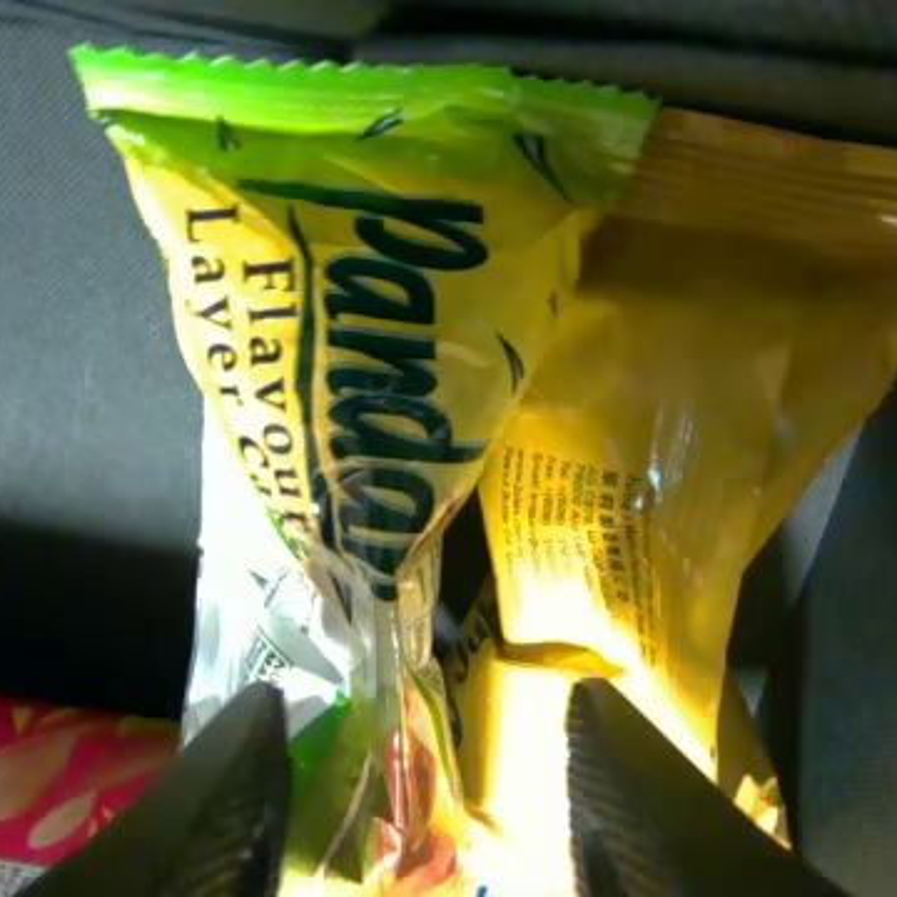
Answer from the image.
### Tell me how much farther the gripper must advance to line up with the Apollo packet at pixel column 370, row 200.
Close to 0.3 inches.

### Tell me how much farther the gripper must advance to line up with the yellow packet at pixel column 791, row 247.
Close to 0.9 inches.

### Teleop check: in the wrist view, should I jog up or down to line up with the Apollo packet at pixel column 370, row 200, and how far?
Jog 2.4 inches up.

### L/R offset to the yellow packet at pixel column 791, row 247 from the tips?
Estimate: 1.7 inches to the right.

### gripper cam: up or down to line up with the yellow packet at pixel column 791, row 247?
Shift up, then it points at the yellow packet at pixel column 791, row 247.

